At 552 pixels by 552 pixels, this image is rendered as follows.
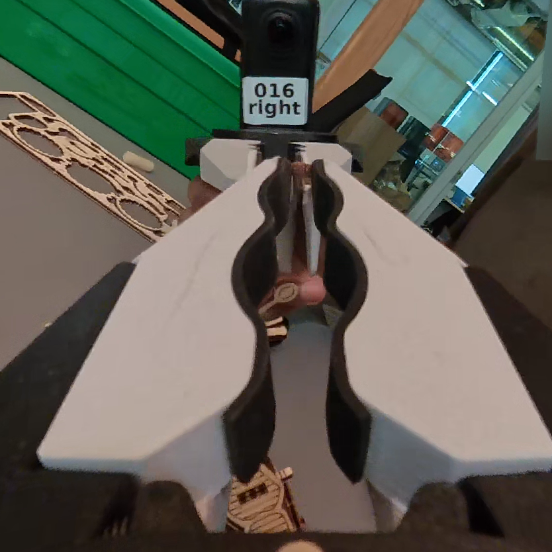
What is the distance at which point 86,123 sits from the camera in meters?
0.458

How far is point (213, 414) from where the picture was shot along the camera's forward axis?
72 mm

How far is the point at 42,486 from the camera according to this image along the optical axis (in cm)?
6.7

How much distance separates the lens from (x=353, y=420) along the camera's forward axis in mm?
74

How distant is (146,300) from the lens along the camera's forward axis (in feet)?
0.295

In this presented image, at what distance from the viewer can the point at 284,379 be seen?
32.4 cm

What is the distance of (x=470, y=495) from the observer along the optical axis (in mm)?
64

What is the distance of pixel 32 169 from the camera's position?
33.3 centimetres
